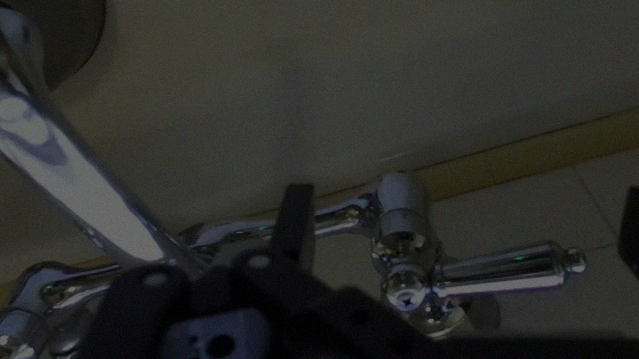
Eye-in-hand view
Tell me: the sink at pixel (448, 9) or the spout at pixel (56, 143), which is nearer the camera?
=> The spout
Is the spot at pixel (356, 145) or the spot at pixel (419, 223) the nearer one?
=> The spot at pixel (419, 223)
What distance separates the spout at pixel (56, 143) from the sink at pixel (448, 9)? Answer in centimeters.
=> 41.5 cm
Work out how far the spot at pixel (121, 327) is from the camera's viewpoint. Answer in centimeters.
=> 9.8 cm
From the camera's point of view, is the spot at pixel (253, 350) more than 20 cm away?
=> No
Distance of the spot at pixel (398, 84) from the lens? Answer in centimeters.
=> 51.4 cm
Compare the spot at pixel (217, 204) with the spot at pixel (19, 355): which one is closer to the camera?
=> The spot at pixel (19, 355)
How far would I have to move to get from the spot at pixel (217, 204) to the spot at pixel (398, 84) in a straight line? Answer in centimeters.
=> 19.1 cm
